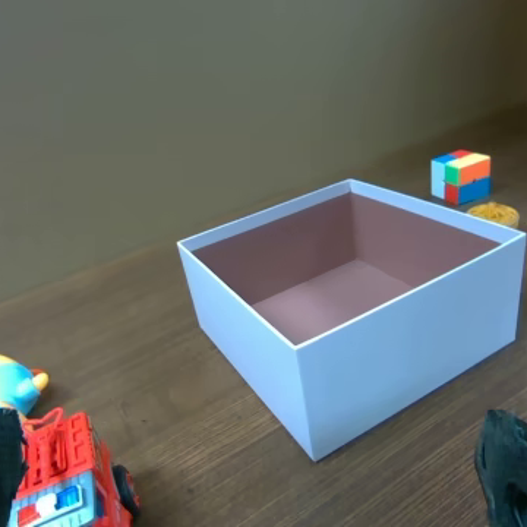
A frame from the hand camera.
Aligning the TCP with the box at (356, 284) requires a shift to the right.
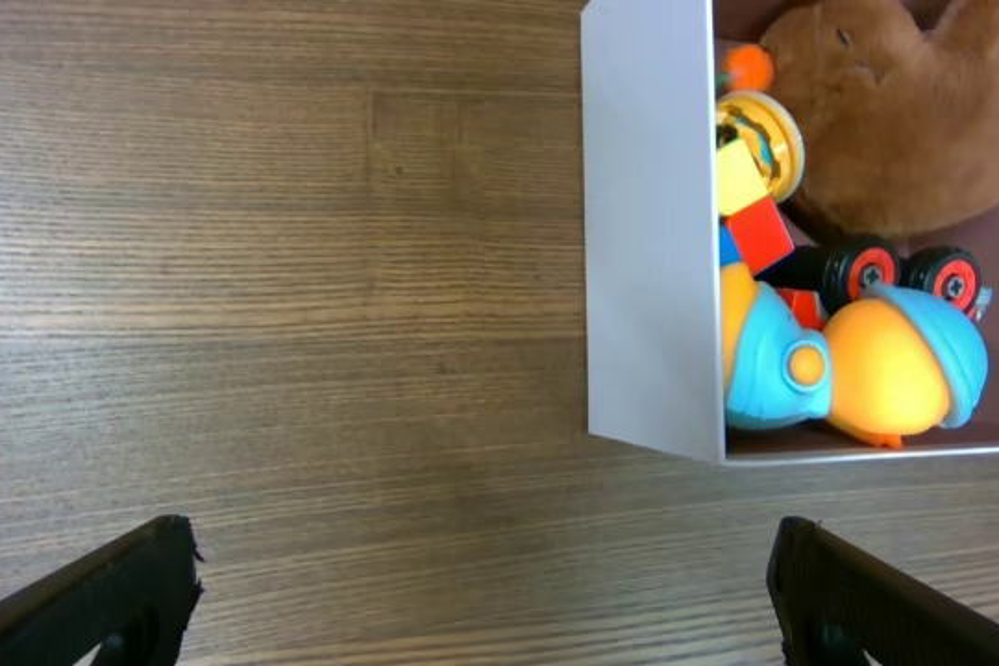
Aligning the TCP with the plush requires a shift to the right.
